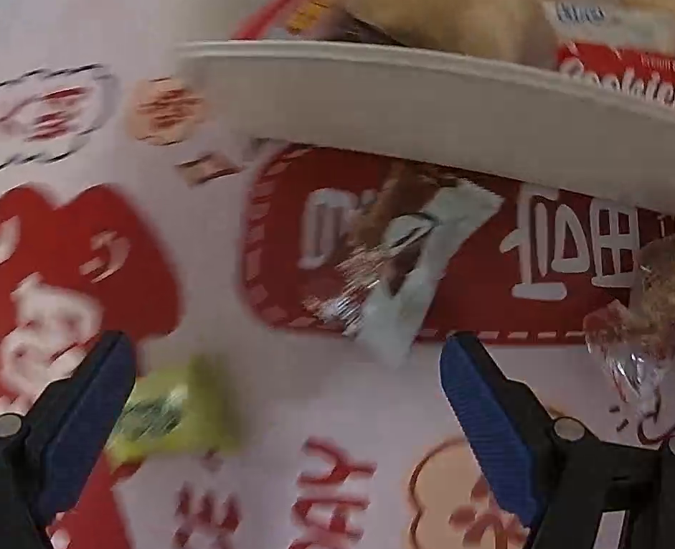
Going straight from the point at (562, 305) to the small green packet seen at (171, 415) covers 6.7 in.
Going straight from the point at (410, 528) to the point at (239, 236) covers 6.0 in.
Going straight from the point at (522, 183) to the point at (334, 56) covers 4.3 in.
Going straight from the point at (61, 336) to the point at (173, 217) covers 3.7 in.
